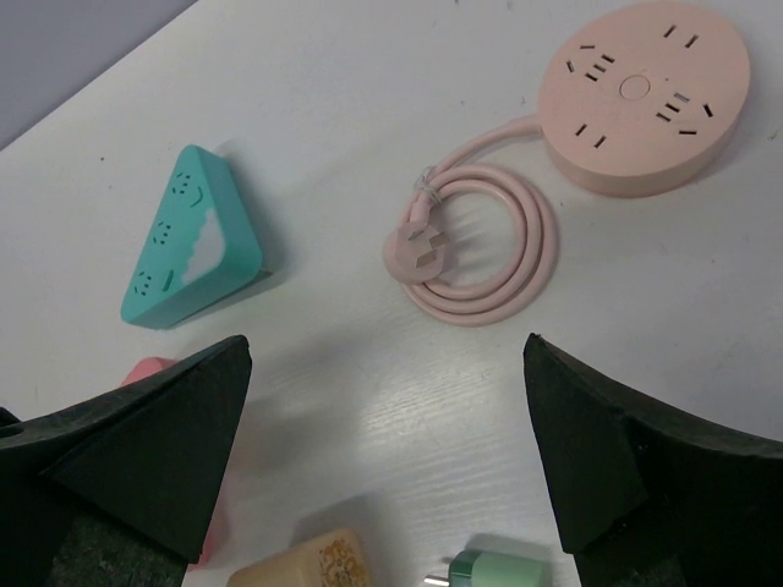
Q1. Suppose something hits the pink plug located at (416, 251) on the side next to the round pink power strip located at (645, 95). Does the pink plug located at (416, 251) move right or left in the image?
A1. Left.

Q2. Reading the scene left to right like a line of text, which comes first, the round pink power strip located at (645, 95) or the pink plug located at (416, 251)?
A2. The pink plug.

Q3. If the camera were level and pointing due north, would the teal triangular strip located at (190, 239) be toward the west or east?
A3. West.

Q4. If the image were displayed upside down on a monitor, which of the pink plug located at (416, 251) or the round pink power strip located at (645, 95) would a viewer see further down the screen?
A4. The round pink power strip.

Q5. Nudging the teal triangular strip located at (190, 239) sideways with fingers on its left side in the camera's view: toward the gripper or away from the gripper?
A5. Toward the gripper.

